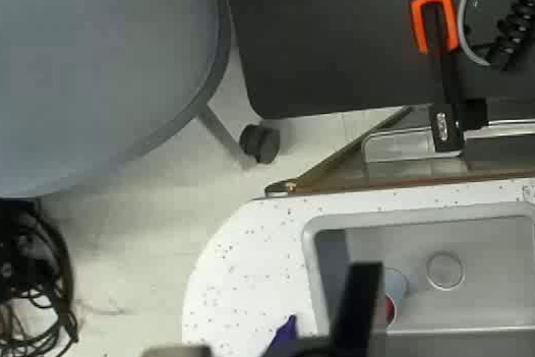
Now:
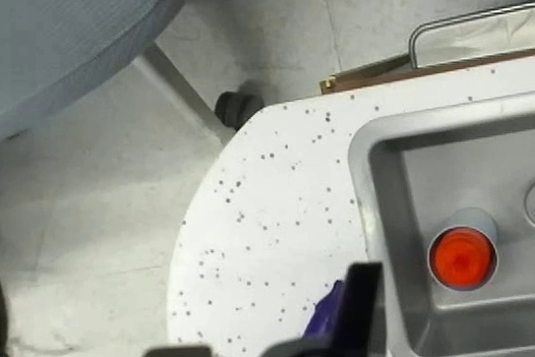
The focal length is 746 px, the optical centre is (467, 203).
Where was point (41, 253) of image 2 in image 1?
[101, 235]
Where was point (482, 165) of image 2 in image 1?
[401, 239]
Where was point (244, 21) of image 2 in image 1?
hidden
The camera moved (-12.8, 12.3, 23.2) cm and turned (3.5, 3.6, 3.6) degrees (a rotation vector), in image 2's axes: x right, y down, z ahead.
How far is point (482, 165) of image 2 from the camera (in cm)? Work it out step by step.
Match in image 1: (401, 239)
Lens distortion: small
With the camera's turn undone = (401, 239) rotated by (-3.5, -3.6, -3.6) degrees = (357, 291)
Shift in y = 291 - 165 = 126 px
Pixels from centre = 291 - 203 = 88 px
Depth = (focal length * move down - pixels from centre * move ahead) / shift = (746 * 12.3 - 88 * 23.2) / 126 = (9175.8 - 2041.6) / 126 = 7134.2 / 126 = 56.6 cm
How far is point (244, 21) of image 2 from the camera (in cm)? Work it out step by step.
Match in image 1: hidden, so can't triangulate
Depth ~ 108.9 cm
